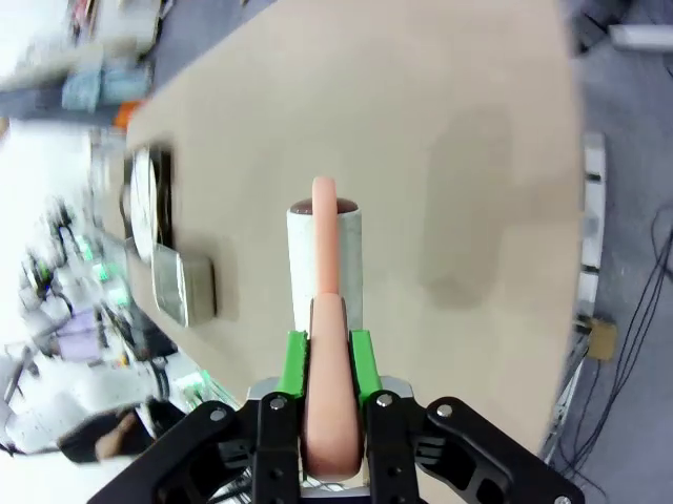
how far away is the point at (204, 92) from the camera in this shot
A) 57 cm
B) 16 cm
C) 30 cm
A)
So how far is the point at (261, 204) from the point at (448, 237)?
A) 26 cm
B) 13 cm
A)
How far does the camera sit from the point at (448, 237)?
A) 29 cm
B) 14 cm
A)
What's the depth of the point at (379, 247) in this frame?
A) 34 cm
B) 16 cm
A)
